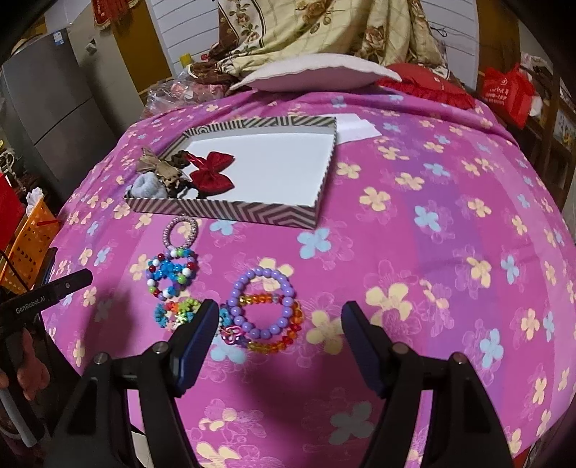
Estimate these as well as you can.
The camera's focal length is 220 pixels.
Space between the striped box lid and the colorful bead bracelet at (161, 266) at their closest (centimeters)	4.9
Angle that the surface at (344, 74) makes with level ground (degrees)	57
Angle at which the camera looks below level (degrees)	52
